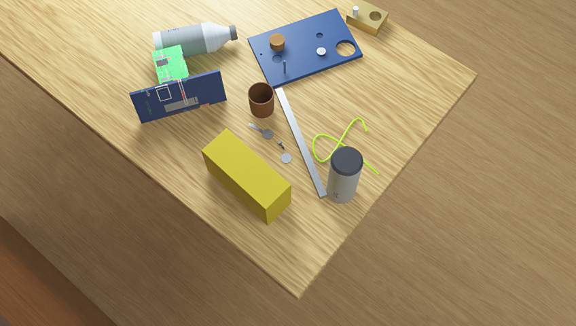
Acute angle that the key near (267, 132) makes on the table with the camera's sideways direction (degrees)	32 degrees
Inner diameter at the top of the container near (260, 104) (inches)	2 in
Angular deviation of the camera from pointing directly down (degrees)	25 degrees
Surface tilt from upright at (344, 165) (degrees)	90 degrees
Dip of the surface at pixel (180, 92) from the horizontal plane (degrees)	75 degrees
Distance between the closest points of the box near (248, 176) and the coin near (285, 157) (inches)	2 in
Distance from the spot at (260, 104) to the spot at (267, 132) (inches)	2 in
